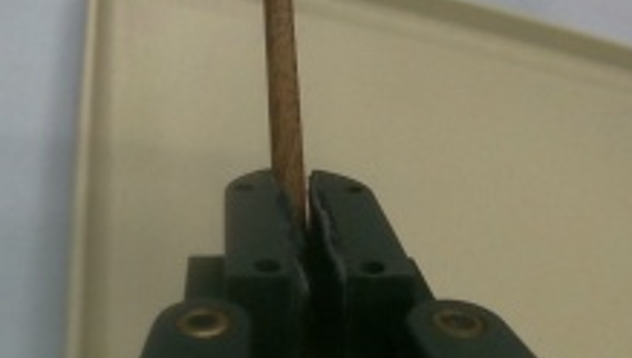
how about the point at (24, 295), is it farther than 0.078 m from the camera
yes
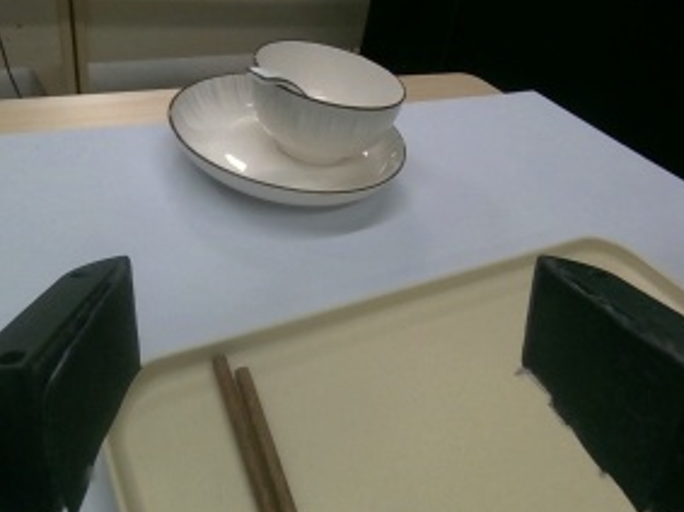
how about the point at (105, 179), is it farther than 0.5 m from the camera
no
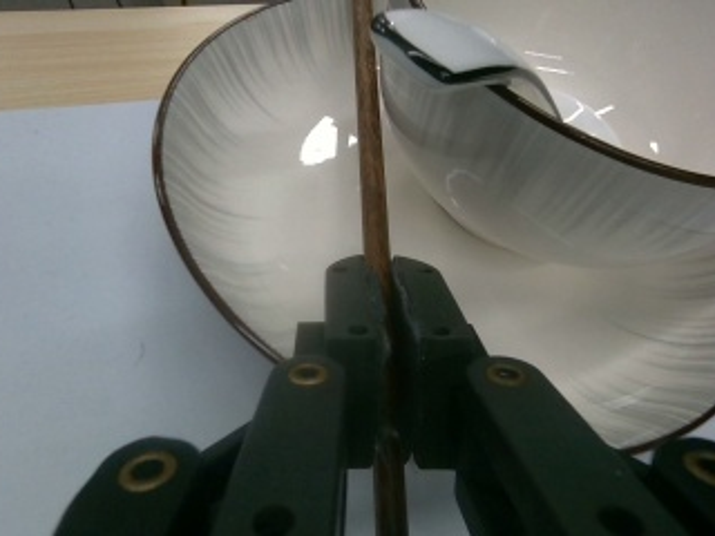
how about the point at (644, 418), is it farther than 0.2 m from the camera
no
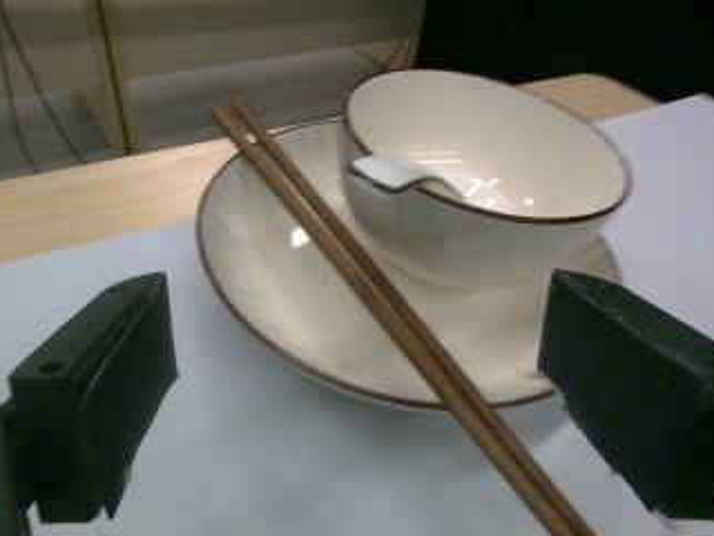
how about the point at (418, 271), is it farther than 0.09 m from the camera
yes
